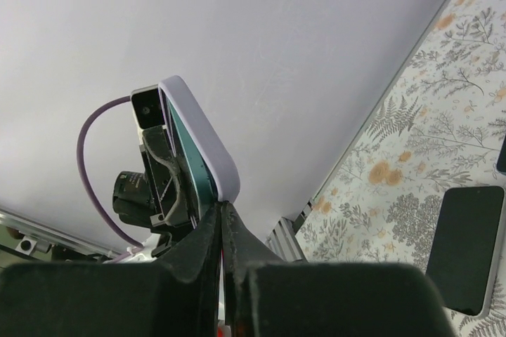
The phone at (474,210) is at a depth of 34.7cm.
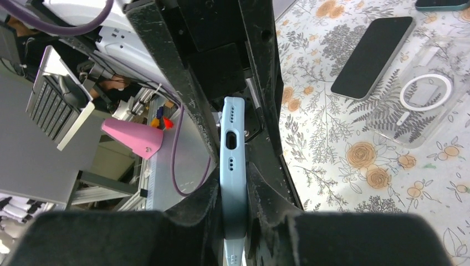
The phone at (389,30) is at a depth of 37.7cm.
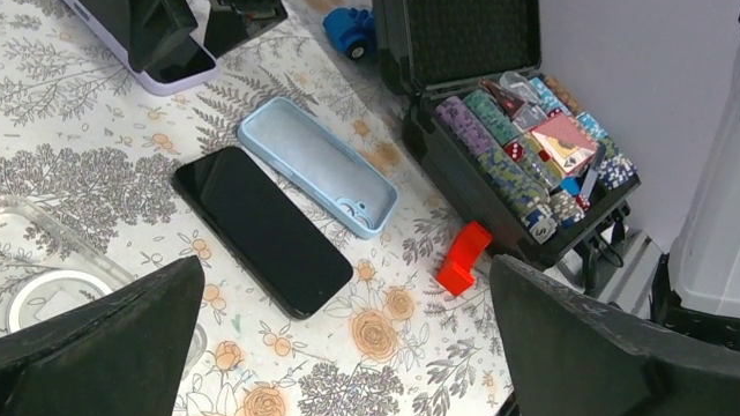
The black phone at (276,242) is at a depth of 37.4cm.
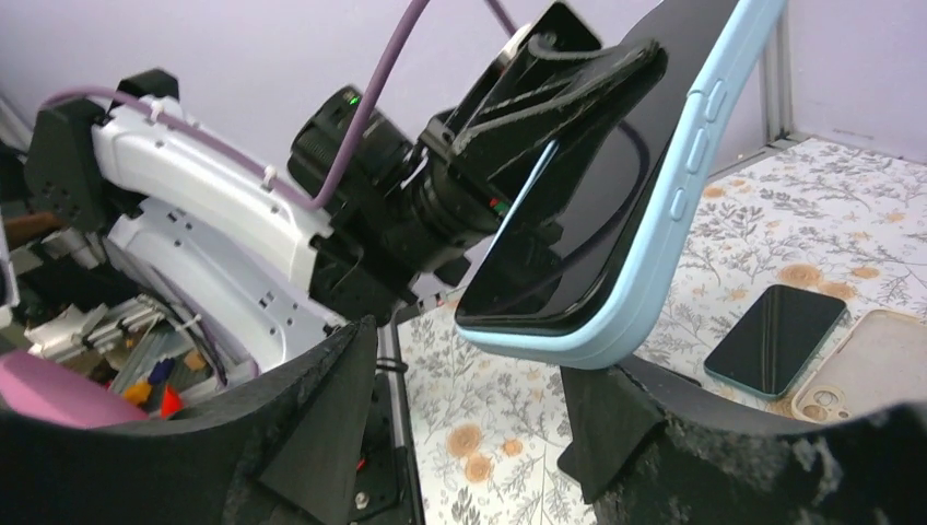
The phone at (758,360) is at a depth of 43.4cm.
